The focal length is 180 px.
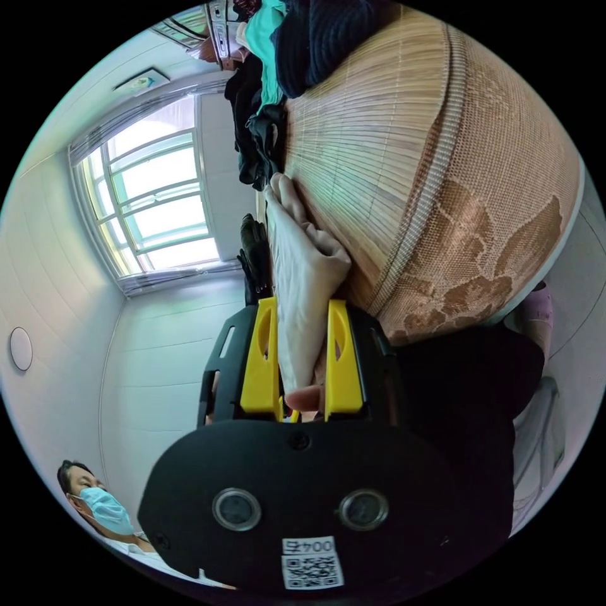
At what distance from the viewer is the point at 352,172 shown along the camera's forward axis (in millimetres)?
133

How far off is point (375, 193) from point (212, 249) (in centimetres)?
314.9

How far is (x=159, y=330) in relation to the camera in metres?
2.108

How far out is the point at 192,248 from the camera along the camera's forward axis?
2518 mm

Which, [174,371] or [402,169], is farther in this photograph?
[174,371]

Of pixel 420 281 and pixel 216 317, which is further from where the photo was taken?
pixel 216 317

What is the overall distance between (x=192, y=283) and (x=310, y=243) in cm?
323.9

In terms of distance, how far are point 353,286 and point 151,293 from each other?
365.5 centimetres

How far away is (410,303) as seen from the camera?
0.442 ft

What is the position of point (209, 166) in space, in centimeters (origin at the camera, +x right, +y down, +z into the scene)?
(-120.3, -178.2, 160.0)

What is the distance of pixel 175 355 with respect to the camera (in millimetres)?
1933

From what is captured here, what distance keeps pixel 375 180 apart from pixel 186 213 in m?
3.006

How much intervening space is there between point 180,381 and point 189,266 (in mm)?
1920

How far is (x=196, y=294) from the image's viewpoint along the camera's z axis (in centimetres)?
259.3

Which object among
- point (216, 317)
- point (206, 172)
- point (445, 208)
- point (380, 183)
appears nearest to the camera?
point (445, 208)

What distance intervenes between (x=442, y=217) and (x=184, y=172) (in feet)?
9.267

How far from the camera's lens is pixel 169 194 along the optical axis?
173.0 cm

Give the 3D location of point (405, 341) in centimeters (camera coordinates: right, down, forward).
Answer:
(10.4, 3.4, 16.4)

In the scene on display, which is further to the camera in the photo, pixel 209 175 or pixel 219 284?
pixel 219 284

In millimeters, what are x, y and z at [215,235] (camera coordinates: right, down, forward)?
(-1381, -1130, 2401)

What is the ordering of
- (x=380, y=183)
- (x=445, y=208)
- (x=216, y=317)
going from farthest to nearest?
1. (x=216, y=317)
2. (x=380, y=183)
3. (x=445, y=208)

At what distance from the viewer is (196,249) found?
2548 millimetres

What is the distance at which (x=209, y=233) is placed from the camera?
92.61 inches
